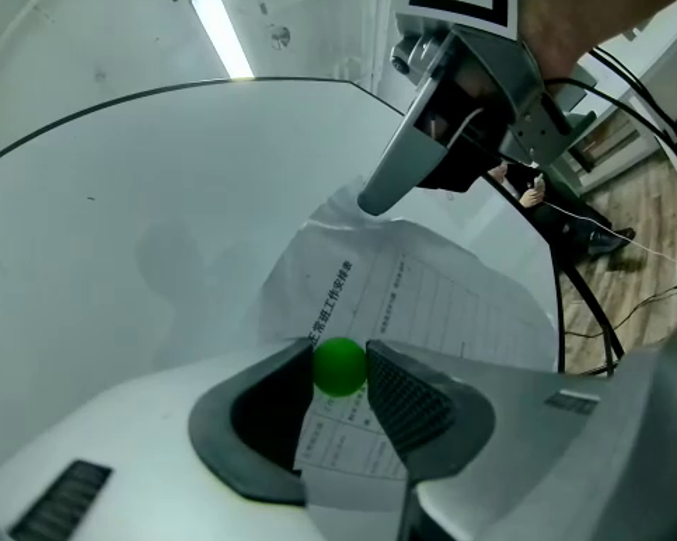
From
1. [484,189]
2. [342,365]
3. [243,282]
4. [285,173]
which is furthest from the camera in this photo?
[484,189]

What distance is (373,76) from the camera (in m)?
1.920

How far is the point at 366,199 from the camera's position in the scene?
5.24 inches

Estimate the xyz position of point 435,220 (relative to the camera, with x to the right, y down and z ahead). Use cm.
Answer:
(15.1, -7.4, 30.5)

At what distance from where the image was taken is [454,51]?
65 millimetres

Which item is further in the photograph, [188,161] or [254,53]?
[254,53]

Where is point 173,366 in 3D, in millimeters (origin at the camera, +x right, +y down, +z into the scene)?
(-114, 71, 123)

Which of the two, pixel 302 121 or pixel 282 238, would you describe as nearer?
pixel 282 238

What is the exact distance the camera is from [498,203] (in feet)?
1.490

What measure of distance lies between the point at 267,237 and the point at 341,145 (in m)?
0.236

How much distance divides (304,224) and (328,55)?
112.23 inches

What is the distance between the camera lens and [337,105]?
407 mm

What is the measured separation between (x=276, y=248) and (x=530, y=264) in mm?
507

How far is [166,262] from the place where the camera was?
0.149 meters

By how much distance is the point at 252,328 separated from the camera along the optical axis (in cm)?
15.6

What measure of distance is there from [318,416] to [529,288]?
0.414m

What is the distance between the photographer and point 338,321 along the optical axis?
182mm

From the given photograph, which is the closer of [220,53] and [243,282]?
[243,282]

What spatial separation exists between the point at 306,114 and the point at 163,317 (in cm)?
40.5

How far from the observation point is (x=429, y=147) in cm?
9.8

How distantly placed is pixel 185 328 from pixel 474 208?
493mm

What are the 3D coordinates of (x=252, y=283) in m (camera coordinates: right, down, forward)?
(-0.070, 0.012, 0.169)

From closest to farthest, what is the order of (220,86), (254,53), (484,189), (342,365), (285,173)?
(342,365) → (285,173) → (220,86) → (484,189) → (254,53)
